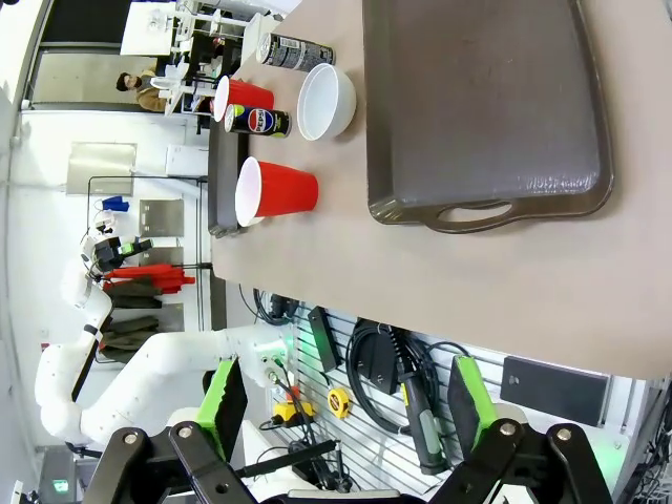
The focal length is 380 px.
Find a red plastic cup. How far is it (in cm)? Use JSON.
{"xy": [271, 189], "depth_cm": 54.4}
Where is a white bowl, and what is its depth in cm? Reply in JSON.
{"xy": [318, 104], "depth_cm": 55.4}
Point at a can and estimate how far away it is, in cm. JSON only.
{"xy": [280, 51], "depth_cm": 49.9}
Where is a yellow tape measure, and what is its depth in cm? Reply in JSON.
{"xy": [337, 398], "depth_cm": 81.3}
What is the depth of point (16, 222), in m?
2.797
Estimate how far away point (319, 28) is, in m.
0.587
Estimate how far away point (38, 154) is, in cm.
283.1
